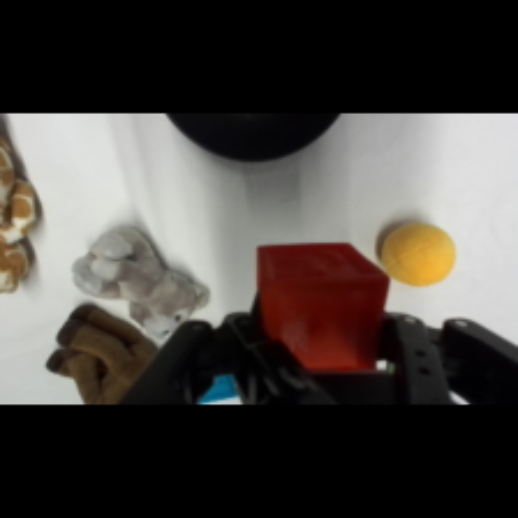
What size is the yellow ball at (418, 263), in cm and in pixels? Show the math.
True size ≈ 6.3 cm
Edge pixels: (418, 225), (418, 285)
Size in the image = 285 - 225 = 60 px
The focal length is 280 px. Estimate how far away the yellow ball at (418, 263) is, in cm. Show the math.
Depth = focal length · true size / size in the image = 280 · 6.3 / 60 = 29.4 cm
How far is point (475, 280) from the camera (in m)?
0.35
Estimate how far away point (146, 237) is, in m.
0.33
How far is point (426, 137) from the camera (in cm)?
29.9
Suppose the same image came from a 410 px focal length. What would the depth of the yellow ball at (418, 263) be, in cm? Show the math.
Depth = focal length · true size / size in the image = 410 · 6.3 / 60 = 43.0 cm
